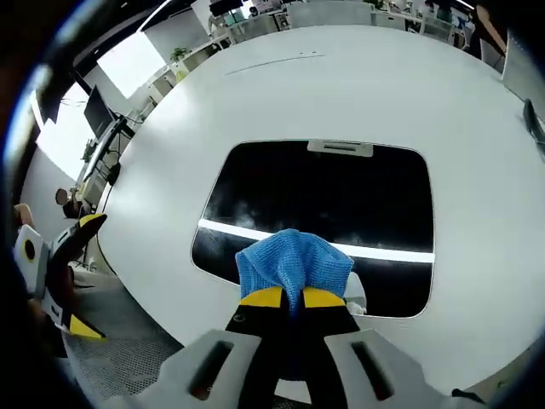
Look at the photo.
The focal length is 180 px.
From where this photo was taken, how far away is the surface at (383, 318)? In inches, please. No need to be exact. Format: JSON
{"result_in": 4}

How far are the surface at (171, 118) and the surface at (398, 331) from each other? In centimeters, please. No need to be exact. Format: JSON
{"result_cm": 60}

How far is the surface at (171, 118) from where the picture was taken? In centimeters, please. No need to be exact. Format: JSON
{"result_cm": 39}

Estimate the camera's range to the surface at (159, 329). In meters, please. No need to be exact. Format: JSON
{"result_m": 0.15}

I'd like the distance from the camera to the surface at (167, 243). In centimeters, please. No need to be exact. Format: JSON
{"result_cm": 20}

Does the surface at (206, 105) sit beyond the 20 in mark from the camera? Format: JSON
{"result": false}

